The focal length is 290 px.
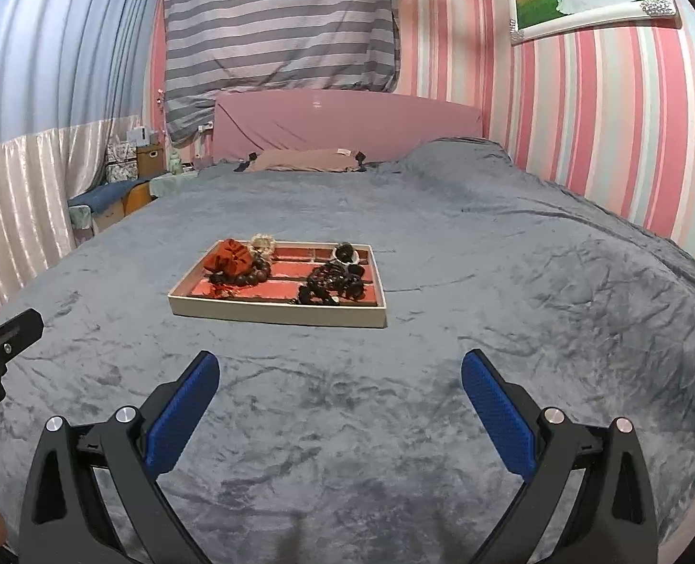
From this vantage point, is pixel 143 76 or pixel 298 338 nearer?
pixel 298 338

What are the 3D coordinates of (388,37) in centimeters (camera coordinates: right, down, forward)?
(30.6, -168.5, 151.7)

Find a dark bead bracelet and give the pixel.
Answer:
[242,277]

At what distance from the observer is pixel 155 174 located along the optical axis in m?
1.89

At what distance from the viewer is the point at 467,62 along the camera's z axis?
5.527ft

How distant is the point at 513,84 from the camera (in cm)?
138.6

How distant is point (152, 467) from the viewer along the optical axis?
0.05 m

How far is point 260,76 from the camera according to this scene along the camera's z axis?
5.449 ft

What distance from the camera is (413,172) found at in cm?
159.6

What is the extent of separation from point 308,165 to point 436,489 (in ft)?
5.76

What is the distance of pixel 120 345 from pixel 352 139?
1.92m

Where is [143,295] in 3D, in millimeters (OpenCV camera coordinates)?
(-371, 28, 445)

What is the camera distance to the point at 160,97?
1.68 m

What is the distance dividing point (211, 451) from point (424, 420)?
22.1 cm

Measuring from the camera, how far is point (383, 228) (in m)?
0.82

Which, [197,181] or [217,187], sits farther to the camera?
[197,181]

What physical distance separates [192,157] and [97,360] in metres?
2.18

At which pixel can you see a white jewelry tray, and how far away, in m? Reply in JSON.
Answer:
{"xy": [276, 318], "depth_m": 0.410}

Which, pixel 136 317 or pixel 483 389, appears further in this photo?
pixel 136 317
